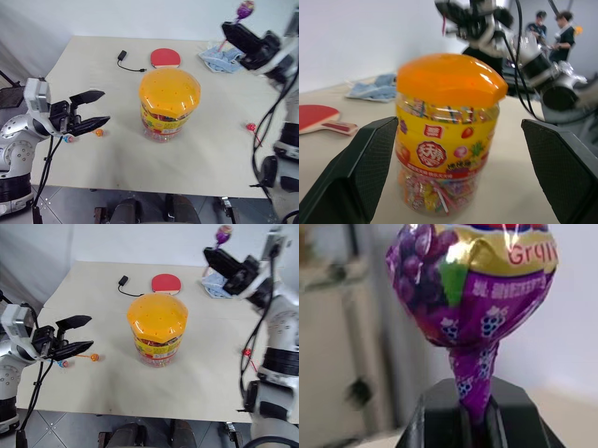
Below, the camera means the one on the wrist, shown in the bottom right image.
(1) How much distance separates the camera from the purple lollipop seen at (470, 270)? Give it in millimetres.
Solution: About 72 mm.
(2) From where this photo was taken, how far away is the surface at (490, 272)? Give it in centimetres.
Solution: 7.2 cm from the camera.
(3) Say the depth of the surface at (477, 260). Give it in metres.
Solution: Its depth is about 0.072 m.
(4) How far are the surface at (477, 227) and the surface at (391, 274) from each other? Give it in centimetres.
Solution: About 1.8 cm, straight-line.
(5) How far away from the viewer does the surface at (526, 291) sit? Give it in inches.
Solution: Roughly 3.0 in.
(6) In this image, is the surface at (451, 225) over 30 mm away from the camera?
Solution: yes
